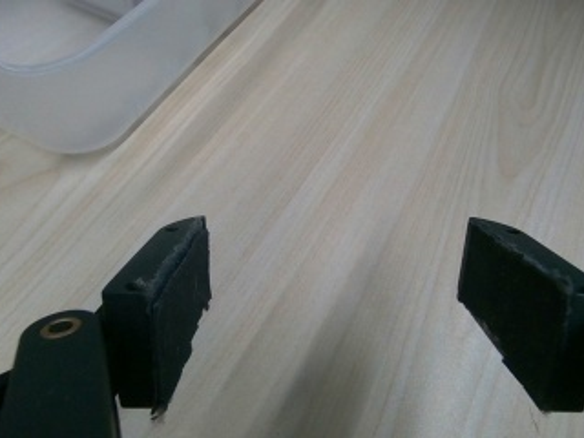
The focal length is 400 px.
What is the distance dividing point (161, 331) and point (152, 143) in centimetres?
12.5

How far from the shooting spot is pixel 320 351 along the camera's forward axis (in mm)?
135

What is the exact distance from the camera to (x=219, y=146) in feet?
0.57

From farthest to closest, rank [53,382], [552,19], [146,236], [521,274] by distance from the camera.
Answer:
[552,19], [146,236], [521,274], [53,382]

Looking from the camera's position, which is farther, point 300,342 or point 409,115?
point 409,115

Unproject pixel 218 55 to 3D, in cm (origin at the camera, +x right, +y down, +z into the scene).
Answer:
(-3.8, -8.4, 20.5)

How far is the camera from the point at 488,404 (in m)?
0.13

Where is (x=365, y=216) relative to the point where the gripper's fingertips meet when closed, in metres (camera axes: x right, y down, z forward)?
(0.018, -0.009, 0.049)

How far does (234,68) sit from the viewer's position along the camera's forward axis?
0.20 metres

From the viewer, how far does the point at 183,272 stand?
77 mm

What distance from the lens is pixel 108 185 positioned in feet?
0.53

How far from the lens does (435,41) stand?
22.6 centimetres

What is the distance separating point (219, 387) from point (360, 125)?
0.13 m

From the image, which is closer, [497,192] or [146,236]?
[146,236]

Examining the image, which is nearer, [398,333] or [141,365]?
[141,365]

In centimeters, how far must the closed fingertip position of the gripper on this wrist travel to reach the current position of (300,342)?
4.2

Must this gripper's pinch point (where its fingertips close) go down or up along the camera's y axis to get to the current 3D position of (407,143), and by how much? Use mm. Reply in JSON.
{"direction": "up", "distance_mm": 43}

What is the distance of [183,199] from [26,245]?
0.06 metres

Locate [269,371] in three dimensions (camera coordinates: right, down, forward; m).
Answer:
(-0.007, 0.050, 0.130)

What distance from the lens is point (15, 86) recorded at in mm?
120

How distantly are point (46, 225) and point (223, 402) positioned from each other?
0.09m

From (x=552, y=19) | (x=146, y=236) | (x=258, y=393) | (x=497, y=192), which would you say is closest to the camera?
(x=258, y=393)

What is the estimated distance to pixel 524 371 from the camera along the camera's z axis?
7.6 cm

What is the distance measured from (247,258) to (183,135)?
2.60 inches

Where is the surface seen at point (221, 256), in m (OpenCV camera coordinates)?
(-0.026, 0.014, 0.149)

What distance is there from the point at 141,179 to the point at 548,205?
0.18 m

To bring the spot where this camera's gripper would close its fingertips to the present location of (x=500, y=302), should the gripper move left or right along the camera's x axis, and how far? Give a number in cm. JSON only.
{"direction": "right", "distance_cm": 3.3}
